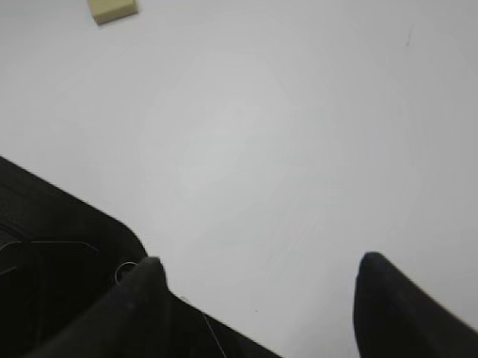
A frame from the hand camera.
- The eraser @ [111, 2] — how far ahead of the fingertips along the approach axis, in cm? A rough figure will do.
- 26cm
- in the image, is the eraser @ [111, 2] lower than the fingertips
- no
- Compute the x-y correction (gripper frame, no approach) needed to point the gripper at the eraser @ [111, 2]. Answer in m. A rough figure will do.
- left 0.10m, then up 0.06m
